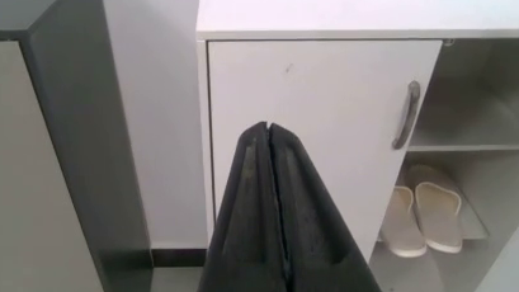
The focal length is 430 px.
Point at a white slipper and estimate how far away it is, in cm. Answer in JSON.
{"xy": [437, 198], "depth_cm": 79.0}
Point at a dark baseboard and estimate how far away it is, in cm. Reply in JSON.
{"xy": [166, 257], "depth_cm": 108.6}
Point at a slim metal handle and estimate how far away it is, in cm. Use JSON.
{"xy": [415, 90], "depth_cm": 45.8}
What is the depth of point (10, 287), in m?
0.706
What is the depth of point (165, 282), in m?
1.076
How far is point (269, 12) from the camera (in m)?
0.448
